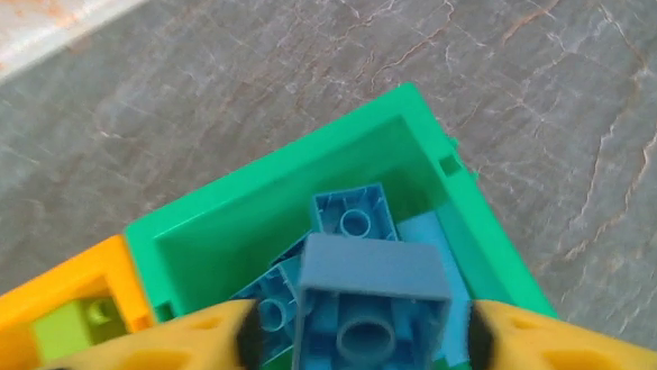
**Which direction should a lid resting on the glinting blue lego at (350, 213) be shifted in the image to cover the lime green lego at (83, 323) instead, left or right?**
left

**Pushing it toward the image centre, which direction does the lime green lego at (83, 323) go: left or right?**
right

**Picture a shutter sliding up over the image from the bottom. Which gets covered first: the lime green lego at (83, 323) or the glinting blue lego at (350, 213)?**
the lime green lego

